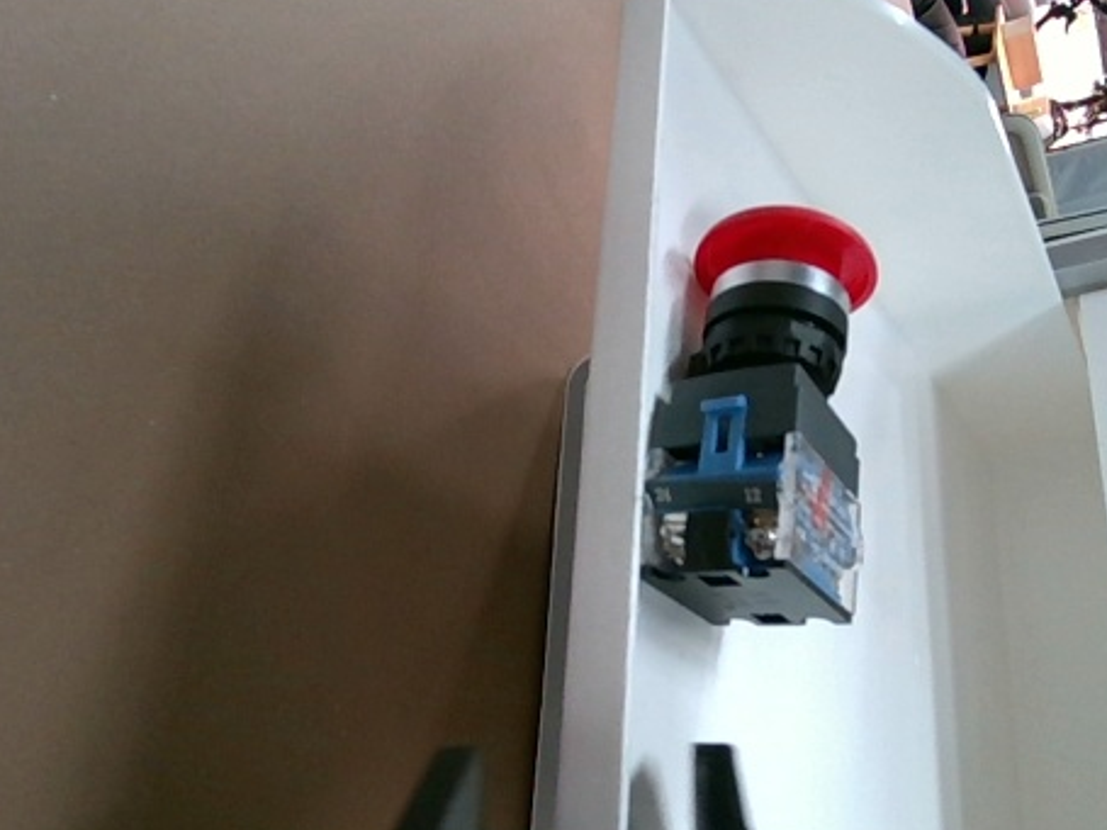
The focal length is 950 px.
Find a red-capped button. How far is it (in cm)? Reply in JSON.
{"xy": [782, 230], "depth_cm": 19.3}
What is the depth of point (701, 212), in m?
0.22
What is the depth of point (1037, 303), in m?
0.30
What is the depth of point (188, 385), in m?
0.26
